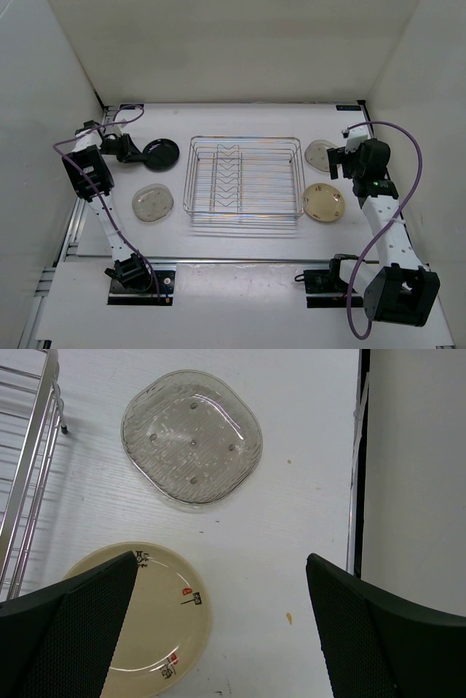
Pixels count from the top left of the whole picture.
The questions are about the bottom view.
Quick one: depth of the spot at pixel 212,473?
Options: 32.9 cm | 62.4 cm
32.9 cm

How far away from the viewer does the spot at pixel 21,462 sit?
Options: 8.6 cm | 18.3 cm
18.3 cm

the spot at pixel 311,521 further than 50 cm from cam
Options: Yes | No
No

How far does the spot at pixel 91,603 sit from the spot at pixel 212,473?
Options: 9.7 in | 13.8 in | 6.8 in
9.7 in

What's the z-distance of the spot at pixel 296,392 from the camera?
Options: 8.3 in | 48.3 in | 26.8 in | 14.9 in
14.9 in

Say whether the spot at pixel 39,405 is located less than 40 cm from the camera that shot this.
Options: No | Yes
Yes

